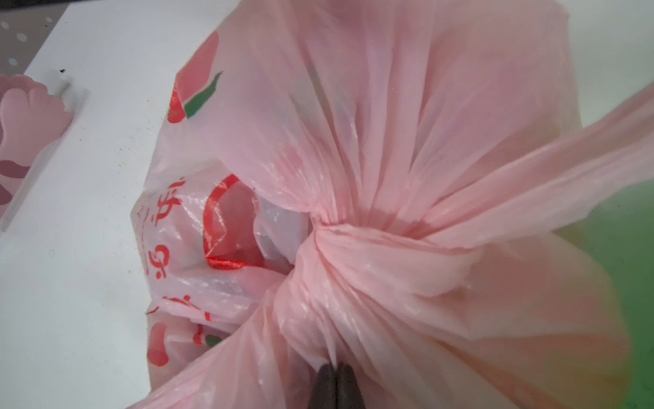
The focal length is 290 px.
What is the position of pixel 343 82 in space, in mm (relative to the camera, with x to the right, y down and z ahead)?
(6, -38, 98)

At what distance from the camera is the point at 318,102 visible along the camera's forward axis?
9.6cm

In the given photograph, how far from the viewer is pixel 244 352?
0.308ft

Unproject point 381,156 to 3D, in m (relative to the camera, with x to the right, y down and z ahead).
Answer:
(0.018, -0.014, 0.094)

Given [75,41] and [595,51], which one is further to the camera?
[75,41]

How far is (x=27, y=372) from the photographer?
0.227 meters

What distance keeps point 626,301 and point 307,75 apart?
0.207 meters

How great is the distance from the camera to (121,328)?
0.220 metres

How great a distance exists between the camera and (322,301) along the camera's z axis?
0.090 m

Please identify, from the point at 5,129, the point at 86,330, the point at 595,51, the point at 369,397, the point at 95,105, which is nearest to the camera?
the point at 369,397

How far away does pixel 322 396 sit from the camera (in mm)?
76

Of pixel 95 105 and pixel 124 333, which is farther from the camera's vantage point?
pixel 95 105

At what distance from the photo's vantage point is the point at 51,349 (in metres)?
0.228

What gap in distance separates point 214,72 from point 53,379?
0.843 ft

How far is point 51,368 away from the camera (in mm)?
224

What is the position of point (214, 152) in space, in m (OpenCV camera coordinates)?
(-0.040, -0.017, 0.107)

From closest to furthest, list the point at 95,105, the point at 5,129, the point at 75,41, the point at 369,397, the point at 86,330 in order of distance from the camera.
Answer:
the point at 369,397
the point at 86,330
the point at 5,129
the point at 95,105
the point at 75,41

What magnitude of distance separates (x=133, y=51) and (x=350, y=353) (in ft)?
1.094

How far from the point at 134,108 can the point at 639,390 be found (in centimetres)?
40.1

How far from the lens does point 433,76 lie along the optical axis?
0.098 m

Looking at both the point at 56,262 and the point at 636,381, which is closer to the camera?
the point at 636,381

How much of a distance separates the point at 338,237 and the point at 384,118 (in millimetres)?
39

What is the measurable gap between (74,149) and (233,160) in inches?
10.35
